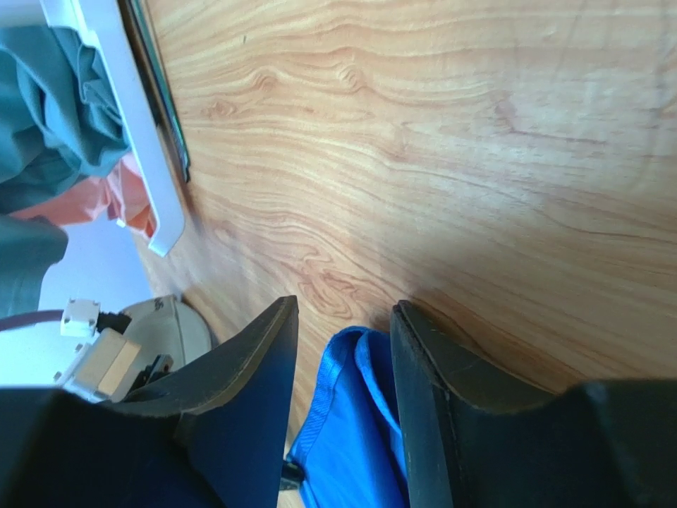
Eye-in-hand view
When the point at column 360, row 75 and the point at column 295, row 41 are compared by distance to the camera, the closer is the point at column 360, row 75.
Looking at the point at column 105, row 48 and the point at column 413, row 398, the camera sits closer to the point at column 413, row 398.
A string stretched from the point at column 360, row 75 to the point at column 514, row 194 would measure 5.9 centimetres.
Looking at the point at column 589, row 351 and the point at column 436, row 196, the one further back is the point at column 436, row 196.
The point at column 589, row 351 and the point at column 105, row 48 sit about 35.0 centimetres from each other.
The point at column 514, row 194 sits 9.9 centimetres from the camera.
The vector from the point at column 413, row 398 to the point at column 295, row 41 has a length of 12.0 centimetres.
